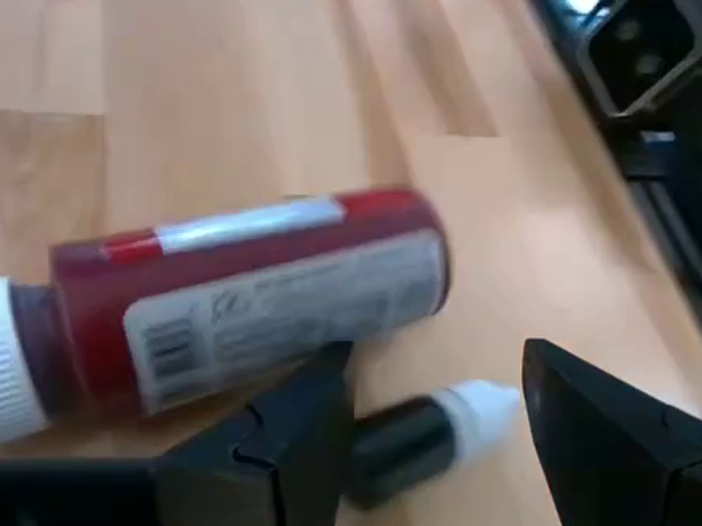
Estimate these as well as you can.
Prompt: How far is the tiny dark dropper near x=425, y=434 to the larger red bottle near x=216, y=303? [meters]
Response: 0.05 meters

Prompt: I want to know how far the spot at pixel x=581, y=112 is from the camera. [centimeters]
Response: 22 centimeters

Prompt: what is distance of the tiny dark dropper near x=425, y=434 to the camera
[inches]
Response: 4 inches

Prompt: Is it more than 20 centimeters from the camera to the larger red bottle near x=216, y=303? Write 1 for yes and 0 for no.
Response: 0

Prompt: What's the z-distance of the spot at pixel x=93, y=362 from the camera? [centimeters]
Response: 9 centimeters

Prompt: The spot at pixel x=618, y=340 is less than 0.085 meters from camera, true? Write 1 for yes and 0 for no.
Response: 0

